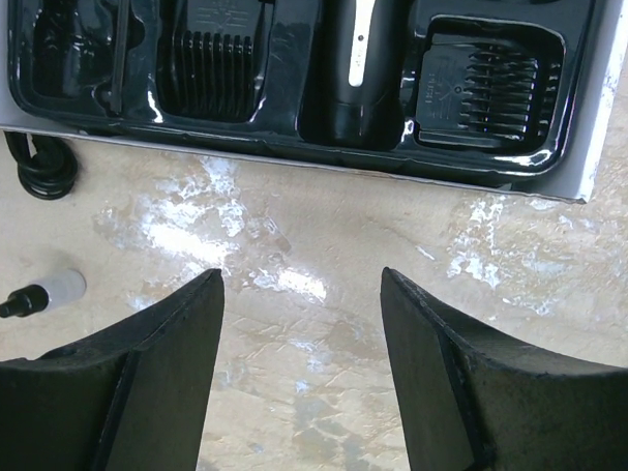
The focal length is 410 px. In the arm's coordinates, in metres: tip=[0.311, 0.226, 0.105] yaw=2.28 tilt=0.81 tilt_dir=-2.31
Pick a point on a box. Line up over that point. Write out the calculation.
Box: at (569, 181)
Spot straight below the gripper: (323, 248)
Error right in the image ≈ 0.107 m
Error up in the image ≈ 0.035 m
Image right, in the arm's axes = (cos(yaw), sin(yaw)) = (cos(2.28), sin(2.28)) = (-0.651, 0.759)
Image up, in the arm's axes = (-sin(yaw), cos(yaw)) = (-0.759, -0.651)
Move = error right × image right + error up × image up = 0.107 × (-0.651, 0.759) + 0.035 × (-0.759, -0.651) = (-0.096, 0.058) m
Goal = tip + move = (0.311, 0.226) + (-0.096, 0.058) = (0.215, 0.284) m
Distance to move = √((-0.096)² + 0.058²) = 0.112 m
Lined up already (within 0.02 m)? 0.112 ≥ 0.02, so no
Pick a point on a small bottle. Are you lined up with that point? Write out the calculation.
Small bottle: at (63, 287)
Spot straight below the gripper: (323, 248)
Error right in the image ≈ -0.156 m
Error up in the image ≈ -0.025 m
Image right, in the arm's axes = (cos(yaw), sin(yaw)) = (cos(2.28), sin(2.28)) = (-0.651, 0.759)
Image up, in the arm's axes = (-sin(yaw), cos(yaw)) = (-0.759, -0.651)
Move = error right × image right + error up × image up = -0.156 × (-0.651, 0.759) + (-0.025) × (-0.759, -0.651) = (0.121, -0.102) m
Goal = tip + move = (0.311, 0.226) + (0.121, -0.102) = (0.432, 0.124) m
Distance to move = √(0.121² + (-0.102)²) = 0.158 m
Lined up (within 0.02 m)? 0.158 ≥ 0.02, so no
